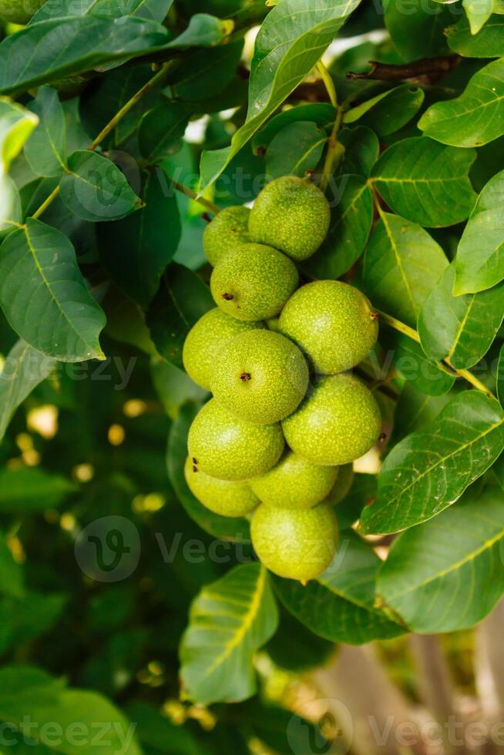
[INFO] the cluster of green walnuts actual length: 190 millimetres
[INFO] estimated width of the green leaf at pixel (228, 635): 45 millimetres
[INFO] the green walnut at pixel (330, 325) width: 45 millimetres
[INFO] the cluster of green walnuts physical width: 76 millimetres
